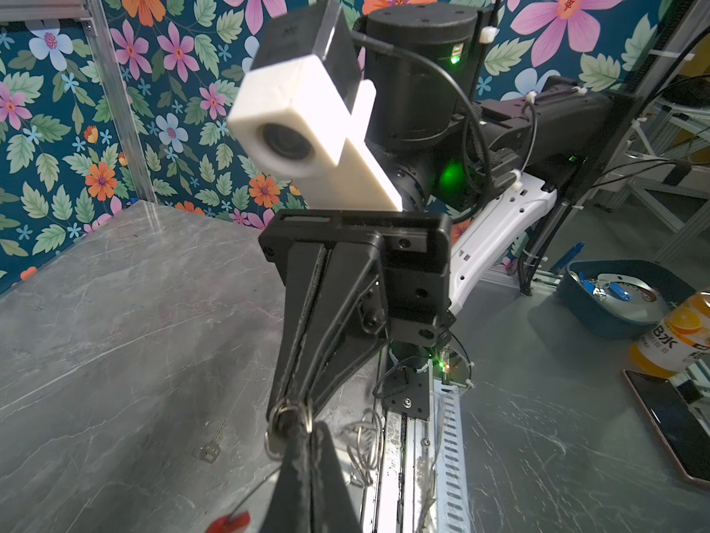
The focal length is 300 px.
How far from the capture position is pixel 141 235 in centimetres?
65.0

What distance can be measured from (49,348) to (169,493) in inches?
12.52

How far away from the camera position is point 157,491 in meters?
0.33

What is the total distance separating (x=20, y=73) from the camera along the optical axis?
46.6 cm

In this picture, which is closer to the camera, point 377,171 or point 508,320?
point 377,171

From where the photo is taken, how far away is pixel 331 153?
99 millimetres

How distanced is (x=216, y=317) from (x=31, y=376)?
0.28 m

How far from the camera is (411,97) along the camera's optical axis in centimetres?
17.0

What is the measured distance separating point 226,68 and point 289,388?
692 mm

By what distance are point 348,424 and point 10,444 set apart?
0.45 metres

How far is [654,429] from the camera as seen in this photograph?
531 mm

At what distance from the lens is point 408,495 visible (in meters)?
0.39

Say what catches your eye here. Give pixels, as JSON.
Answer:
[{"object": "small split ring", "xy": [289, 424]}]

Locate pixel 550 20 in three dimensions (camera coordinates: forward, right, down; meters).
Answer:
(0.500, 0.288, -0.346)

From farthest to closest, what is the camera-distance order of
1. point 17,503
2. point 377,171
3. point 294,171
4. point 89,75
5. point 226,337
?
point 89,75 > point 226,337 > point 17,503 > point 377,171 > point 294,171

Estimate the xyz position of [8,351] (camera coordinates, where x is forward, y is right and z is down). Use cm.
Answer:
(40.2, -55.9, 12.9)

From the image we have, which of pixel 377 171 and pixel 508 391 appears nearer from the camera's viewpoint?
pixel 377 171

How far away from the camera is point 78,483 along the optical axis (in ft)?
1.04
